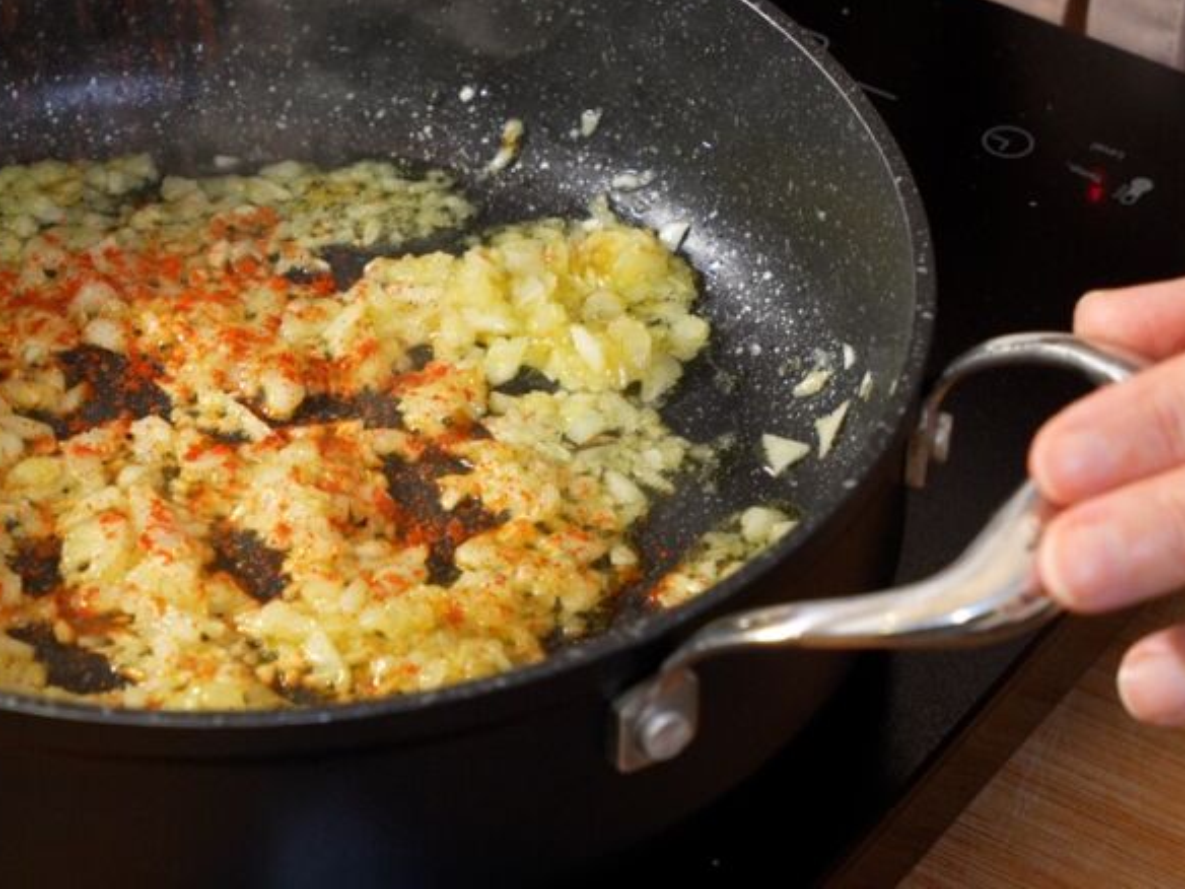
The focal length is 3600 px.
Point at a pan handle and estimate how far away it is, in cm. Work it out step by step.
Pixel: (887, 613)
Opposite edges: (621, 772), (1141, 368)
Apparent size = √((1141 − 621)² + (772 − 368)²) = 658 px
True size ≈ 11.6 cm
Depth = focal length × true size / apparent size = 3600 × 11.6 / 658 = 63.5 cm
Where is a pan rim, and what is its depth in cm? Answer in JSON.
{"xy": [177, 719], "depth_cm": 63.4}
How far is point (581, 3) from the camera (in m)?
0.894
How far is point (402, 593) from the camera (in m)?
0.760
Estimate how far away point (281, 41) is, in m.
0.937
